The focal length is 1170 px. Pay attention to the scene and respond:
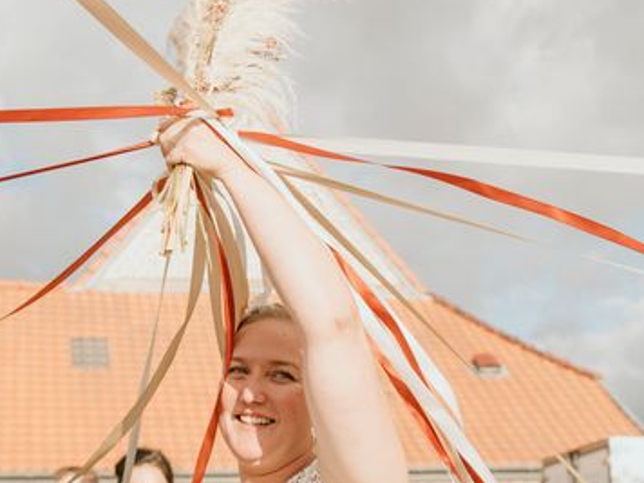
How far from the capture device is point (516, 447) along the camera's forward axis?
20.1 m

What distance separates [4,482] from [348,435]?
16432mm

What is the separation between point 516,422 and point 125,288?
806 cm

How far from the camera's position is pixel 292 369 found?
2.41 m

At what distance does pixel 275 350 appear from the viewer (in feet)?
7.95

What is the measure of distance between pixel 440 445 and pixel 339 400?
0.60 metres

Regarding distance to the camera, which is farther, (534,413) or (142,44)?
(534,413)

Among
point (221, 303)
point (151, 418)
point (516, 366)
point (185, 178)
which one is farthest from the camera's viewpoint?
point (516, 366)

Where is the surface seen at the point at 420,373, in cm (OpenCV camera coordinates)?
(21, 28, 247)

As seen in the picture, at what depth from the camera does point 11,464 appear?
1757cm

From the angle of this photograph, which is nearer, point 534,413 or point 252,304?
point 252,304

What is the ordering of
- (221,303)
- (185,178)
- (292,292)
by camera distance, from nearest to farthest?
(292,292) → (185,178) → (221,303)

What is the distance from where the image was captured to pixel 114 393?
19.9 metres

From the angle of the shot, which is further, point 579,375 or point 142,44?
point 579,375

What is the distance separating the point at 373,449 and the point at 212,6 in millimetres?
979

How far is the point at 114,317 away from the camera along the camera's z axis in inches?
863

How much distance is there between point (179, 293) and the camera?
23453 millimetres

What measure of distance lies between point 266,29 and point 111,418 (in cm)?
1765

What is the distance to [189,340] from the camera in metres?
22.2

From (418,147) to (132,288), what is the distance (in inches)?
844

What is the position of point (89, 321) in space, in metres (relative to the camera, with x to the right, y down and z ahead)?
(-4.33, 1.48, 21.62)

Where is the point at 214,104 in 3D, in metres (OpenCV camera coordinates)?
(-0.22, -0.28, 2.40)

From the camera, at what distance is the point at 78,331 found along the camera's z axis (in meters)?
21.2
